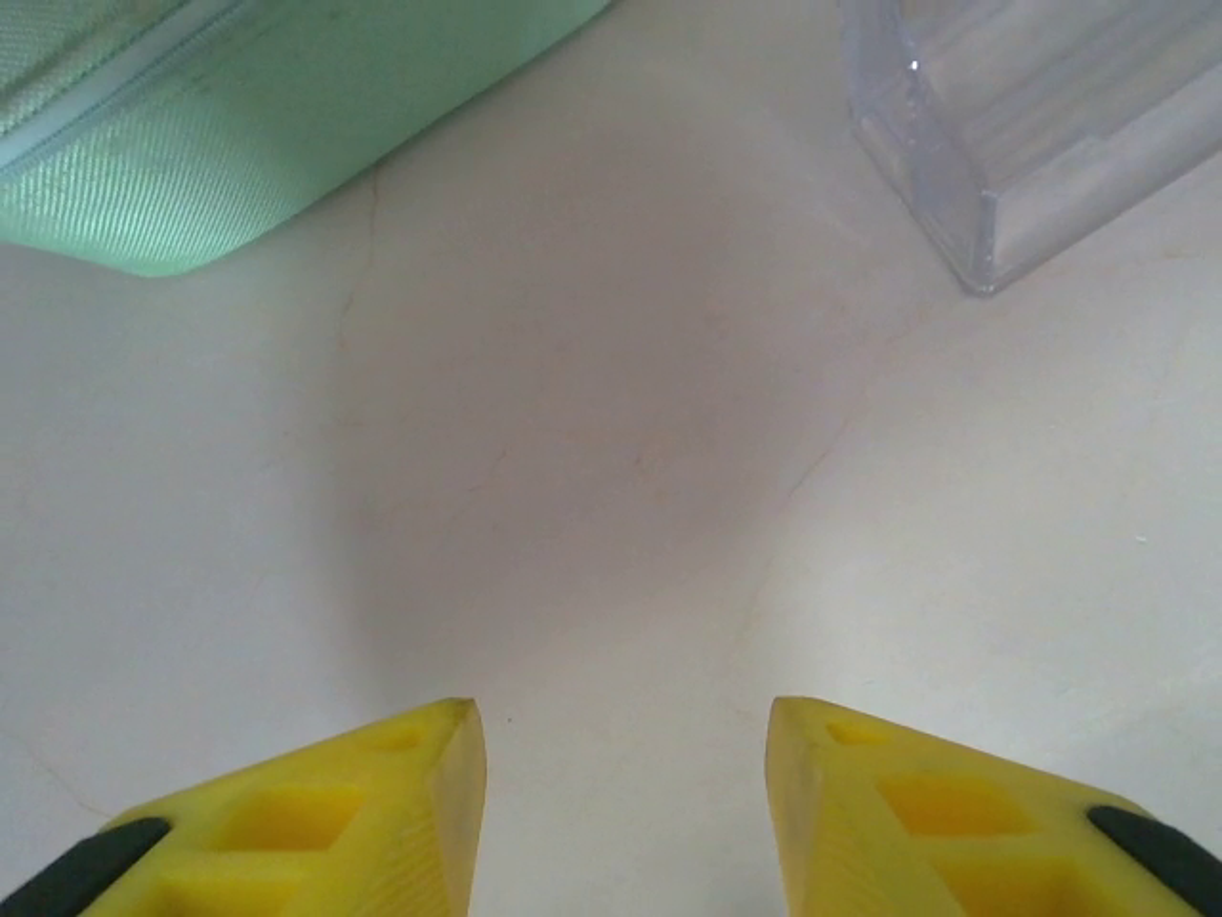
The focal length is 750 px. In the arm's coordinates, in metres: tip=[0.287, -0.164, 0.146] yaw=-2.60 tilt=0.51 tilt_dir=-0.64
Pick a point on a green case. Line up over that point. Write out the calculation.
Green case: at (172, 128)
Where the gripper would land: (713, 583)
Gap right in the picture ≈ -0.126 m
Gap up in the picture ≈ 0.120 m
Picture right, in the arm's axes = (cos(yaw), sin(yaw)) = (cos(-2.60), sin(-2.60)) = (-0.857, -0.516)
Picture up, in the arm's axes = (-sin(yaw), cos(yaw)) = (0.516, -0.857)
Move = gap right × picture right + gap up × picture up = -0.126 × (-0.857, -0.516) + 0.120 × (0.516, -0.857) = (0.170, -0.038) m
Goal = tip + move = (0.287, -0.164) + (0.170, -0.038) = (0.457, -0.202) m
Length of the move = √(0.170² + (-0.038)²) = 0.174 m
Lined up to begin with (within 0.02 m)? 0.174 ≥ 0.02, so no
